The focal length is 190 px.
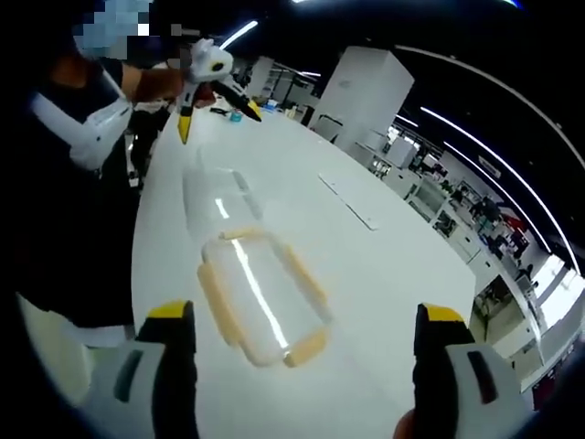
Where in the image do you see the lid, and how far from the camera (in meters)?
(260, 293), 0.250 meters

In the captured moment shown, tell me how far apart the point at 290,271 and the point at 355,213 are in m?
0.345

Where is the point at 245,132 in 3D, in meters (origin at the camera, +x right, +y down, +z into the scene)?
(-0.268, -0.427, 0.808)

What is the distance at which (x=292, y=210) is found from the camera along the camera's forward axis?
0.445 m

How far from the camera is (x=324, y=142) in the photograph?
4.489 ft

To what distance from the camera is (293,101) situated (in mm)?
5831

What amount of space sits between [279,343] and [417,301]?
0.336 meters

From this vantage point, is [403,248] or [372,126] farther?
[372,126]

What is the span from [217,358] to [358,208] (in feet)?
1.877

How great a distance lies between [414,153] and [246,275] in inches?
109.98

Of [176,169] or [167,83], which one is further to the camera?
[176,169]

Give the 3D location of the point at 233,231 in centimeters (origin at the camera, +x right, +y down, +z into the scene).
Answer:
(-11.9, 1.6, 31.8)

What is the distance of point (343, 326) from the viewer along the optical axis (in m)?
0.255

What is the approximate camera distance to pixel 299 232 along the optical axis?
1.282ft

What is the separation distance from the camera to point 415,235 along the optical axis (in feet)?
2.170

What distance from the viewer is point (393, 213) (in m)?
0.737

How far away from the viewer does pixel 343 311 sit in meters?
0.278

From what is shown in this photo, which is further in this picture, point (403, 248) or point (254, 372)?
point (403, 248)
